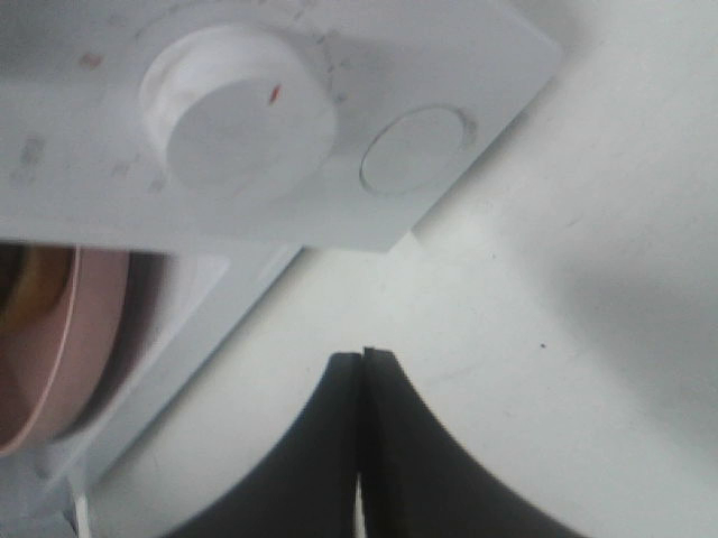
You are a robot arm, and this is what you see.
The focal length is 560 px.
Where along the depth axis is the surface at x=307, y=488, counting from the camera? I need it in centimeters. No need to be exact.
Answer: About 7cm from the camera.
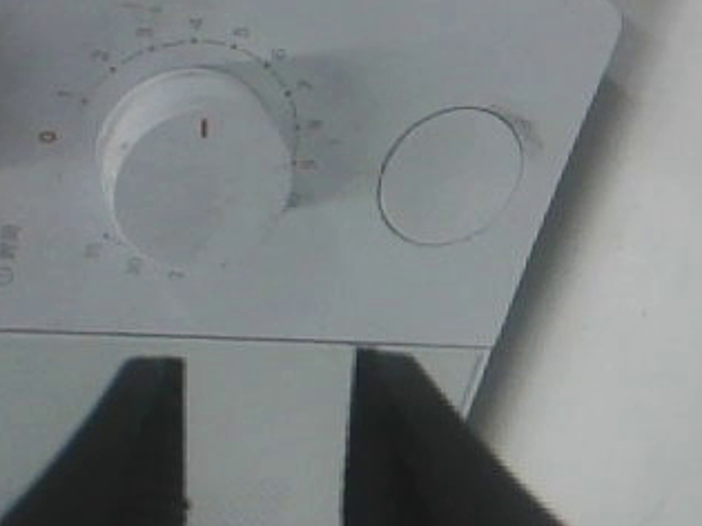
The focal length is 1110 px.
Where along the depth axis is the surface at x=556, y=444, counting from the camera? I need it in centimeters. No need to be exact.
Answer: About 29cm from the camera.
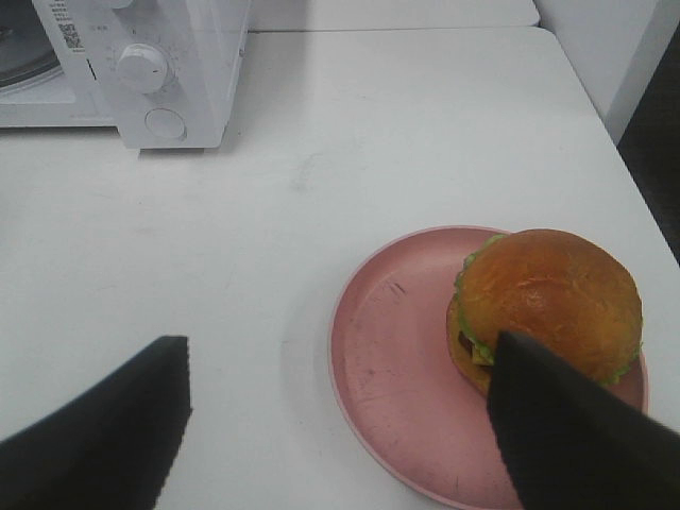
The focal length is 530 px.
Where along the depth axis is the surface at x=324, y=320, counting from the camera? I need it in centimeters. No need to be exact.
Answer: About 41cm from the camera.
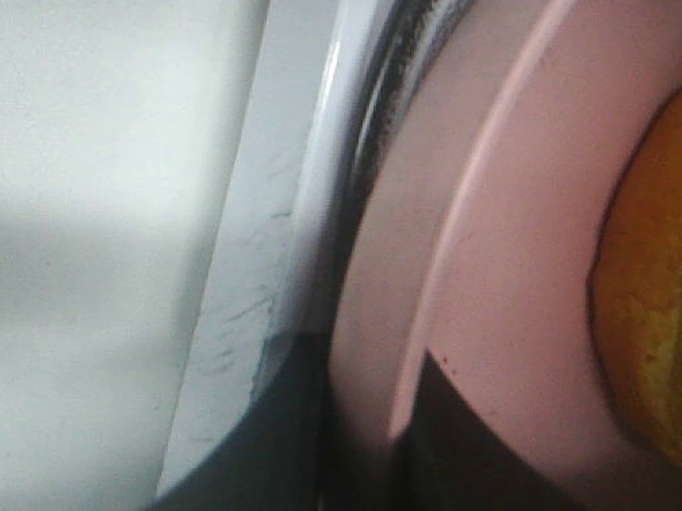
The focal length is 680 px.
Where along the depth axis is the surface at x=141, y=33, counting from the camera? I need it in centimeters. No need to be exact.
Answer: About 15cm from the camera.
